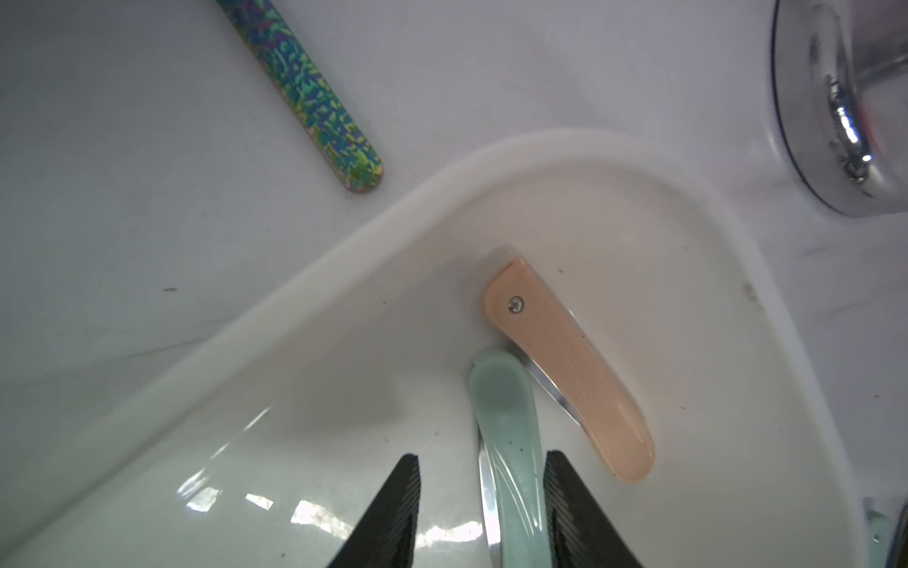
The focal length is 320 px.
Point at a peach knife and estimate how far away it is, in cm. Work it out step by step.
Position in the image: (564, 374)
Endpoints: (548, 393), (598, 353)
Size in the image = √((598 - 548)² + (393 - 353)²) = 64 px
True size ≈ 2.4 cm
Depth = focal length · true size / size in the image = 320 · 2.4 / 64 = 12.0 cm
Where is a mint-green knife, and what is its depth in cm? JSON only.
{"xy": [511, 443], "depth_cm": 11.3}
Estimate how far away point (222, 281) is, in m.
0.094
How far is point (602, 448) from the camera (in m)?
0.127
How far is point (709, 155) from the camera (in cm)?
14.5
